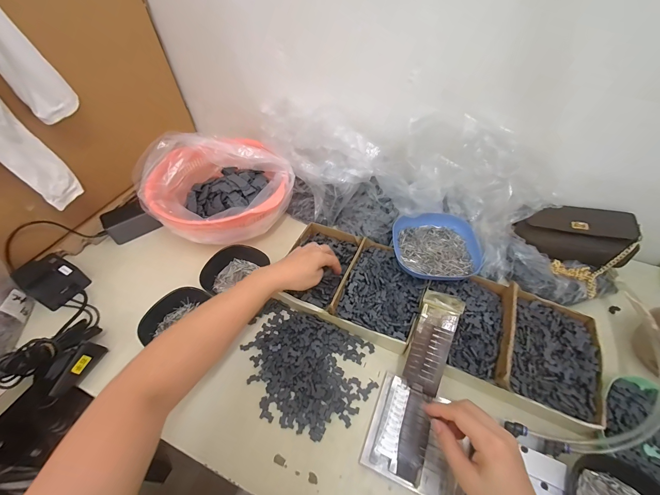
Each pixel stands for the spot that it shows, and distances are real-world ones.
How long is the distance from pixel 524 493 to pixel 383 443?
15.3 cm

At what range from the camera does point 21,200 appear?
0.478m

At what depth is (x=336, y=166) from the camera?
0.529 metres

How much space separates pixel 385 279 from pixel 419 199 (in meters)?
0.190

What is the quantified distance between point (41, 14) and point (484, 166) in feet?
2.224

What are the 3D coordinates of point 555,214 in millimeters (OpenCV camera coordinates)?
(400, -58, 522)

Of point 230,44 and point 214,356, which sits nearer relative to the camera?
point 214,356

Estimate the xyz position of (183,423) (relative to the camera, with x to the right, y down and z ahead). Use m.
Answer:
(-0.196, 0.235, 0.393)

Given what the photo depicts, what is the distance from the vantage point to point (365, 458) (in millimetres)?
365

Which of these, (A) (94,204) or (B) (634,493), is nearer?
(B) (634,493)

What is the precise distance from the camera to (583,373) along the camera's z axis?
39.6 cm

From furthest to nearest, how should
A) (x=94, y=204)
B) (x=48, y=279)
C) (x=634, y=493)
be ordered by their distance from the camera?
(x=94, y=204)
(x=48, y=279)
(x=634, y=493)

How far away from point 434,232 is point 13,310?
70.3 cm

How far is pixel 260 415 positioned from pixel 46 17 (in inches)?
24.12

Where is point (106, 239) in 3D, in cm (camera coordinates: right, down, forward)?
(-45.5, -1.6, 60.1)

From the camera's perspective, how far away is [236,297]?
0.368m

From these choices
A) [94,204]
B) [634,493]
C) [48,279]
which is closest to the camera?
[634,493]

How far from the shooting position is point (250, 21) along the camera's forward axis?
0.595 m

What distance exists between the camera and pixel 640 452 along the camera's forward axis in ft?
1.188

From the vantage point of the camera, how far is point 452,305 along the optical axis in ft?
1.362

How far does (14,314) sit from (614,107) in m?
1.011

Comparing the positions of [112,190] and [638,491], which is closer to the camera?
[638,491]

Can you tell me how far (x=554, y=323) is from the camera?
44.3 centimetres
